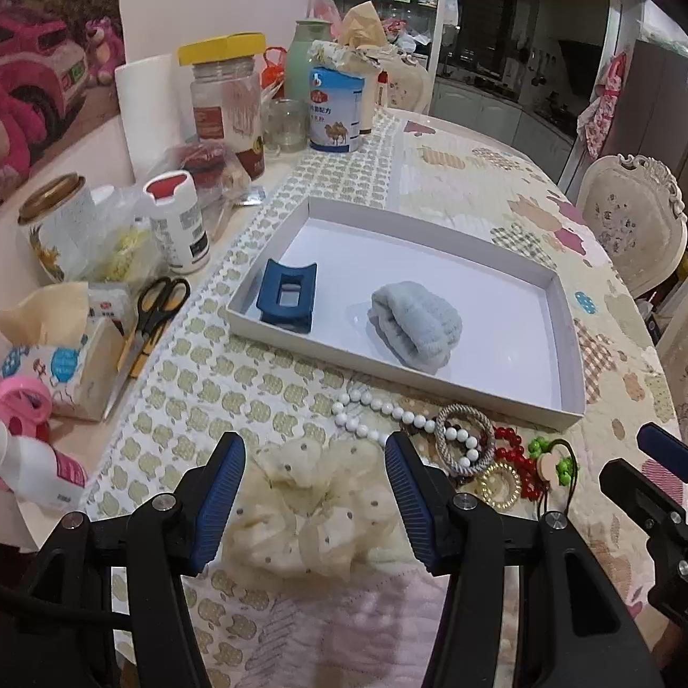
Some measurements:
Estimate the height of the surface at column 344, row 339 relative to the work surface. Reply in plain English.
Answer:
Its height is 0.0 cm.
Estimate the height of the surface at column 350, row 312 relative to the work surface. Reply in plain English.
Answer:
Its height is 0.0 cm.
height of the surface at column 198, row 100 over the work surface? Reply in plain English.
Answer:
It's 14.7 cm up.
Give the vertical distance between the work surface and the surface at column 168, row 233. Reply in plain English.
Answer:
Its height is 5.6 cm.
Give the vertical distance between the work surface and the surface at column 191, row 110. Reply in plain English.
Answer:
It's 13.2 cm up.
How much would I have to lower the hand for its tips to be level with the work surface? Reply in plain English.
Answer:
The tips are 10.6 cm up.
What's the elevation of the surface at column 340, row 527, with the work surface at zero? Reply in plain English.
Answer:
Its height is 4.5 cm.
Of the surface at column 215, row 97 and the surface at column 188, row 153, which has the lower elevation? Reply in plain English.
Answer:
The surface at column 188, row 153 is lower.
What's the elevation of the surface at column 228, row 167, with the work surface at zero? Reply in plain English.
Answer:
Its height is 5.7 cm.
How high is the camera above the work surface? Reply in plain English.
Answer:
The camera is at 23.5 cm.
